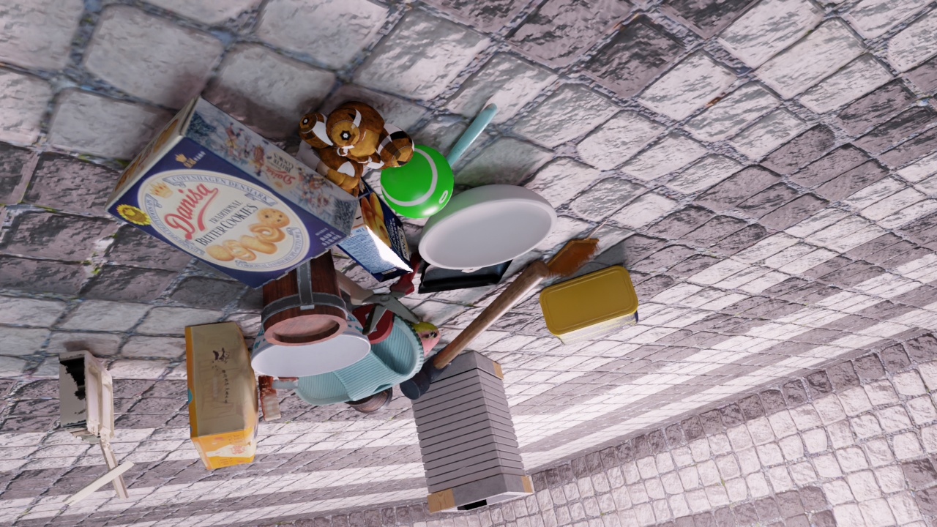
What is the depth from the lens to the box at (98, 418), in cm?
84.1
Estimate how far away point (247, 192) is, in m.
0.51
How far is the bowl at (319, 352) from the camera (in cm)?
83.9
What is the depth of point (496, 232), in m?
0.69
